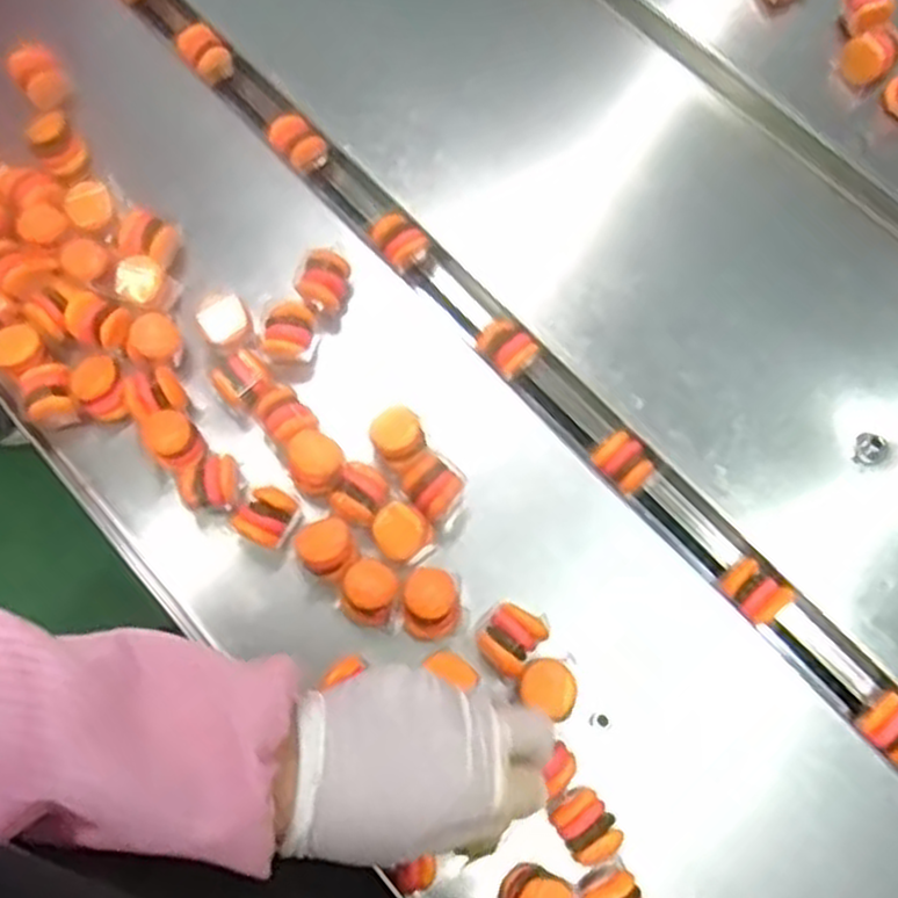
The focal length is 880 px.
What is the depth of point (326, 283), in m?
0.515
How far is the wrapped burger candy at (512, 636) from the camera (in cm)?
46.6
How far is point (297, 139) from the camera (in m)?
0.564
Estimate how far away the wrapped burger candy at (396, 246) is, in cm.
56.5
